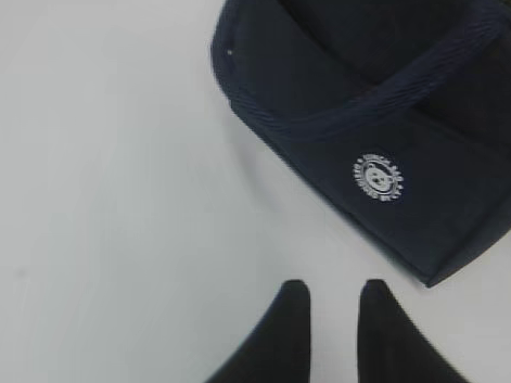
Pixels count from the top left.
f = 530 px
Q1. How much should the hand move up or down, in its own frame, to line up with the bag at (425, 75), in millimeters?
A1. Up: 29 millimeters

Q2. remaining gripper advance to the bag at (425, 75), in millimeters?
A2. 144 millimeters

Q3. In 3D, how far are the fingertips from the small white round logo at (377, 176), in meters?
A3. 0.195 meters

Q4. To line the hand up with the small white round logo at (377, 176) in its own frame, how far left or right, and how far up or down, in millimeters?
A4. Right: 26 millimeters, down: 38 millimeters

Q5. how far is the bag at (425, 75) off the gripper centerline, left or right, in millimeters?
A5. Right: 43 millimeters

